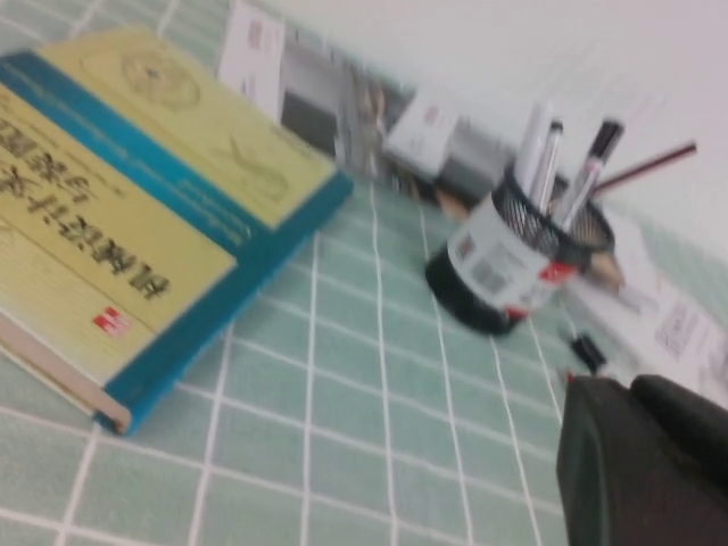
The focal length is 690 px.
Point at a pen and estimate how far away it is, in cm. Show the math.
Position in the image: (572, 201)
Edge pixels: (558, 226), (617, 122)
Size in the image = √((617 − 558)² + (226 − 122)²) = 120 px
Physical size ≈ 7.4 cm
Distance from the camera = focal length × physical size / size in the image = 690 × 7.4 / 120 = 42.5 cm
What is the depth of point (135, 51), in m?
0.488
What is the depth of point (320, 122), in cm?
62.7
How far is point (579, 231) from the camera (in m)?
0.470
